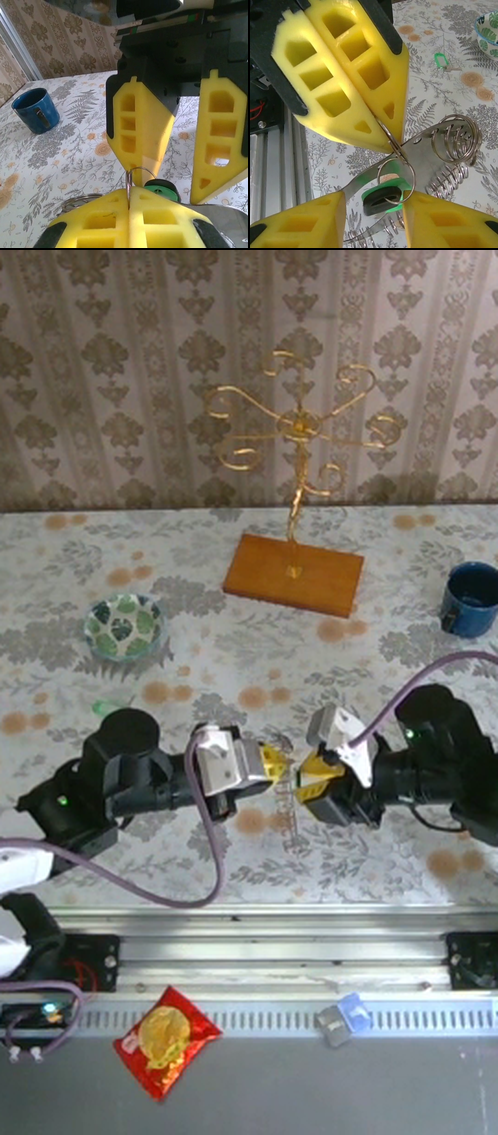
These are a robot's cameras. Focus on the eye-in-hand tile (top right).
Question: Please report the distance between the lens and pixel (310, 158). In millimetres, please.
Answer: 320

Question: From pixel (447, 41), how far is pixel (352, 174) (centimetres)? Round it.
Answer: 36

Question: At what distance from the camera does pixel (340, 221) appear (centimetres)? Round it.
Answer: 8

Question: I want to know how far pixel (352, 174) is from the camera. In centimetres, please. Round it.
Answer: 30

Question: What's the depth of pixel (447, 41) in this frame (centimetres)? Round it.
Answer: 45

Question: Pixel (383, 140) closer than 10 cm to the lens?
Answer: yes

